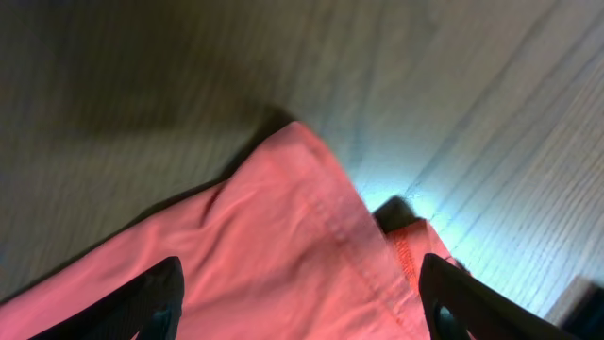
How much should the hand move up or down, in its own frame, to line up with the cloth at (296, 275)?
Down by 60 millimeters
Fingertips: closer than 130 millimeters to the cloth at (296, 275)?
Yes
